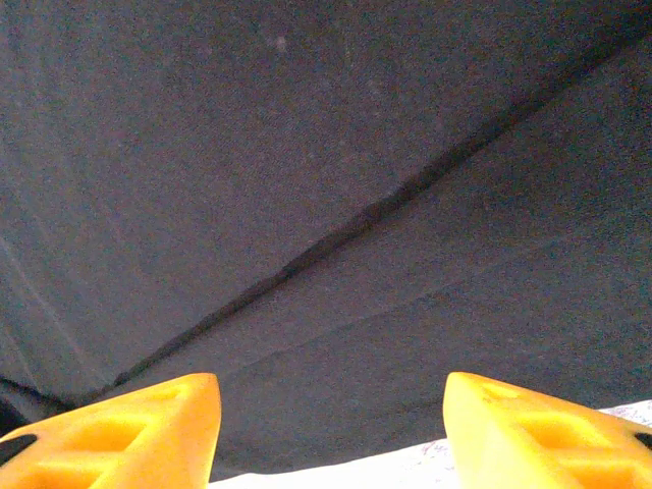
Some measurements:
Looking at the surface at <623, 332> and the surface at <261, 448>, the camera sits closer to the surface at <623, 332>.
Comparing the surface at <142, 225> and the surface at <177, 35>, the smaller distance from the camera belongs to the surface at <177, 35>.
The distance between the lens and the surface at <517, 218> is 11.9 centimetres.
